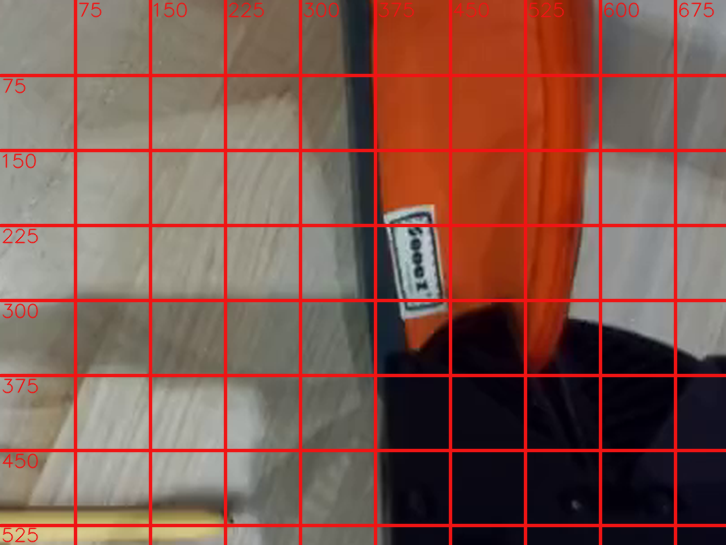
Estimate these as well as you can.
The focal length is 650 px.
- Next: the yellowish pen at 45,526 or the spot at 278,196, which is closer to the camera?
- The nearer one is the yellowish pen at 45,526.
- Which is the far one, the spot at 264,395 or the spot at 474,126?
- the spot at 264,395
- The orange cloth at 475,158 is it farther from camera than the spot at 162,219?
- no
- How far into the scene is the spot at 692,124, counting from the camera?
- Its depth is about 31.6 cm.
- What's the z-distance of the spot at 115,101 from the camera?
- Looks like 25.6 cm.
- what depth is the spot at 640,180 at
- The camera is 30.4 cm from the spot at 640,180.
